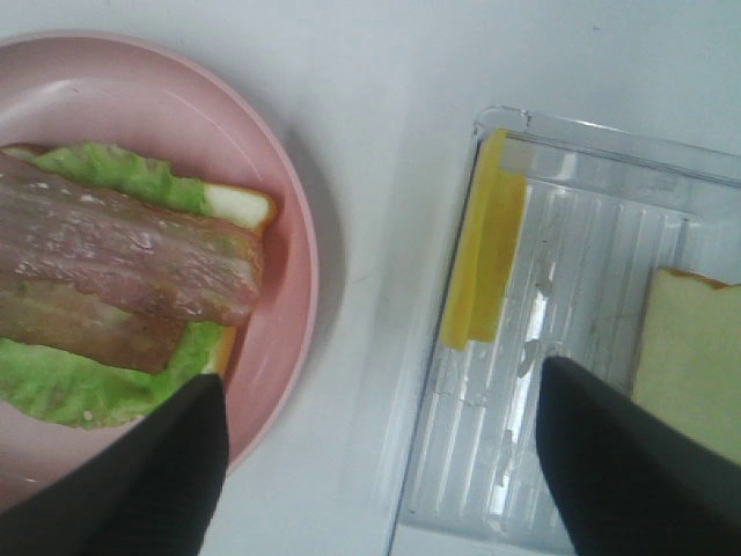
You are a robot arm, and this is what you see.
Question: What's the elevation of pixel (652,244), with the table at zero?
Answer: It's 0.0 centimetres up.

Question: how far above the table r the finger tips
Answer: I'd estimate 15.5 centimetres.

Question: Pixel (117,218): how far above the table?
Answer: It's 3.1 centimetres up.

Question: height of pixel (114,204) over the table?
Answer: Its height is 3.2 centimetres.

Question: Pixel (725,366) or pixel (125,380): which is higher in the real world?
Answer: Pixel (725,366) is higher.

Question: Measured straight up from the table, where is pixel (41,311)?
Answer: Its height is 3.1 centimetres.

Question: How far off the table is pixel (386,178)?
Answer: It's 0.0 centimetres up.

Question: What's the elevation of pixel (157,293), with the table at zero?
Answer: Its height is 3.5 centimetres.

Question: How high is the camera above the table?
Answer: It's 27.6 centimetres up.

